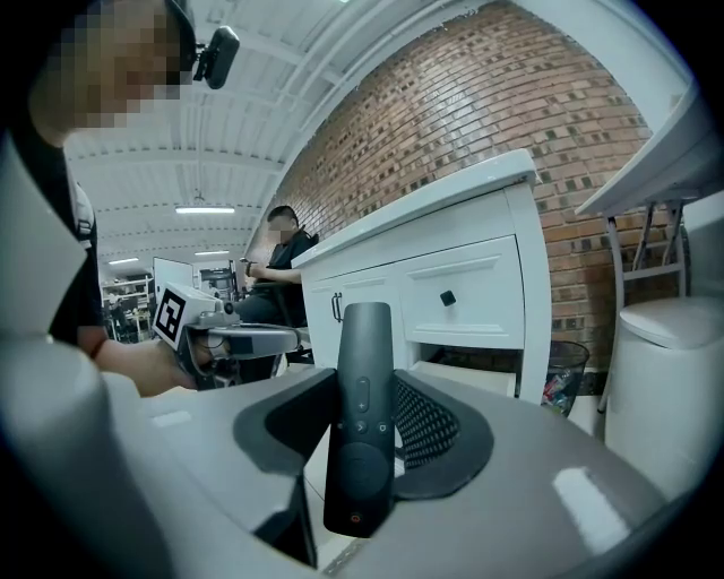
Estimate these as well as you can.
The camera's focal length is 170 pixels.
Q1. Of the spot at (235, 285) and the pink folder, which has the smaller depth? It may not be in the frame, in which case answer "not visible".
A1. not visible

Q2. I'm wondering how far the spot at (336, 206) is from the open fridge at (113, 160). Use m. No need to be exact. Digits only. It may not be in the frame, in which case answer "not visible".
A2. not visible

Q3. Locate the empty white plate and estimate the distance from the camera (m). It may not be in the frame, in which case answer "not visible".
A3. not visible

